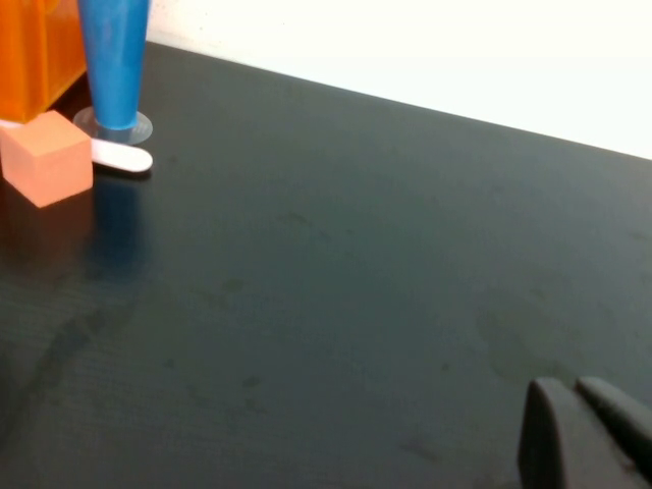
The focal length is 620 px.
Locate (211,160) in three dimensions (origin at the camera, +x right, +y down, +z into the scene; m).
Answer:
(-0.083, -0.072, 0.457)

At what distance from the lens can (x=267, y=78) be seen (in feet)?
1.867

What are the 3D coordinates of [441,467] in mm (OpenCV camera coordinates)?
(59, 106, 314)

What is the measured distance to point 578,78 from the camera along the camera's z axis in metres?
0.605

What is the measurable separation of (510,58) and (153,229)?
0.390m

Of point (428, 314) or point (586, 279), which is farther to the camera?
point (586, 279)

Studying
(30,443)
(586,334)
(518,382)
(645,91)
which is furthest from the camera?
(645,91)

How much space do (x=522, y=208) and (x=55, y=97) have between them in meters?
0.375

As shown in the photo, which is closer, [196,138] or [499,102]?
[196,138]

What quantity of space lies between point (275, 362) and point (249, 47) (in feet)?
1.193

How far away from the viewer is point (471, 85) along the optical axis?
61.0cm

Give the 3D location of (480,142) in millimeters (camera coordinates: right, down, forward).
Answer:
(146, -108, 578)

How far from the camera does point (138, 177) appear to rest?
423 millimetres

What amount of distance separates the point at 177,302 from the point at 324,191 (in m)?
0.158

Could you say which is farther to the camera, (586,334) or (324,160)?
(324,160)

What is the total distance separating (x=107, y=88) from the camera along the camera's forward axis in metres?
0.430

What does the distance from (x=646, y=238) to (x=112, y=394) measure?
1.447 feet

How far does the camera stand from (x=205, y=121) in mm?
493

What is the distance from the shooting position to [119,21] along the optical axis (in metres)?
0.395

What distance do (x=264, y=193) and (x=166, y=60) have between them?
0.620 feet

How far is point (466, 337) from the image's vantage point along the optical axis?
1.258 feet

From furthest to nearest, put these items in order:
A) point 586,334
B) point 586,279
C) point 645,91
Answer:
point 645,91 → point 586,279 → point 586,334

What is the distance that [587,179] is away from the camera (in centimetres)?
57.3
